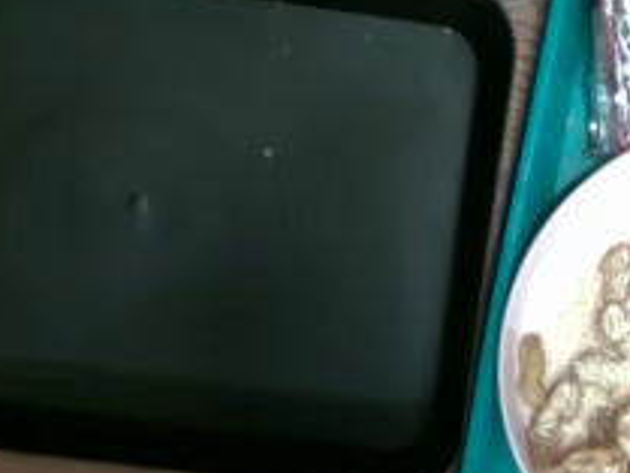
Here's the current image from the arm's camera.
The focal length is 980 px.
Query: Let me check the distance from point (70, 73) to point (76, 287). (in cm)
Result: 8 cm
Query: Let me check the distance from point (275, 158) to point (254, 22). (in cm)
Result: 5 cm
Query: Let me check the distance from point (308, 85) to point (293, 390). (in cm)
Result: 12 cm
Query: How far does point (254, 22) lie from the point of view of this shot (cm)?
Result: 39 cm
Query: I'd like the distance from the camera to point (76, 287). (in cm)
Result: 40 cm
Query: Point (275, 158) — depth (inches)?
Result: 15 in
